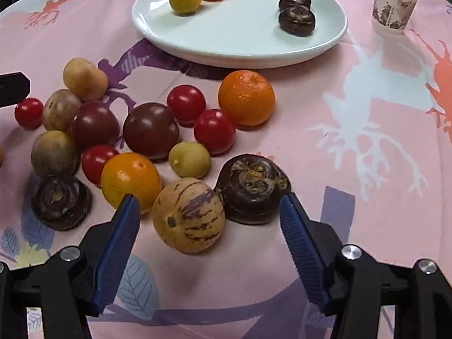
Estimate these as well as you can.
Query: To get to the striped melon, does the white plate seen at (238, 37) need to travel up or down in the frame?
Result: Down.
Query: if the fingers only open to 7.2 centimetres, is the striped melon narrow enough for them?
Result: Yes.
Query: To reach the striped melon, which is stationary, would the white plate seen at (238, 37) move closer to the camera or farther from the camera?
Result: Closer.
